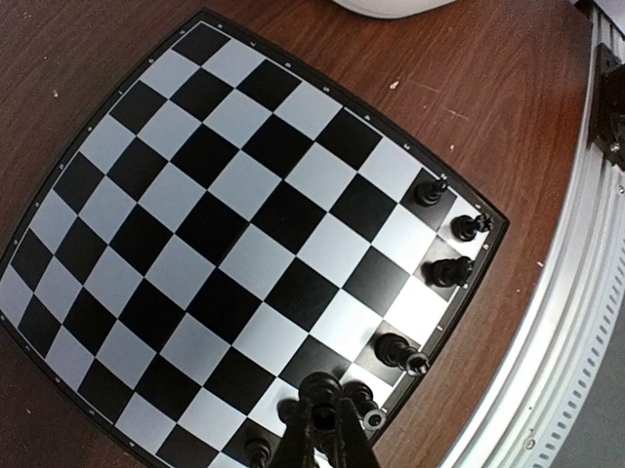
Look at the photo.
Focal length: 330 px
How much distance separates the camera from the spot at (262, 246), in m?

Roughly 0.18 m from the viewpoint.

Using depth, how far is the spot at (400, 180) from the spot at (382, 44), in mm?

125 mm

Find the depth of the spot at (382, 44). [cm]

I'd estimate 23 cm.

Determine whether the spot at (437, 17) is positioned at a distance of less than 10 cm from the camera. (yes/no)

No.

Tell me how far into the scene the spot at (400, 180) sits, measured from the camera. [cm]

Approximately 20 cm.

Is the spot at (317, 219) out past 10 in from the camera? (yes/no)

No.

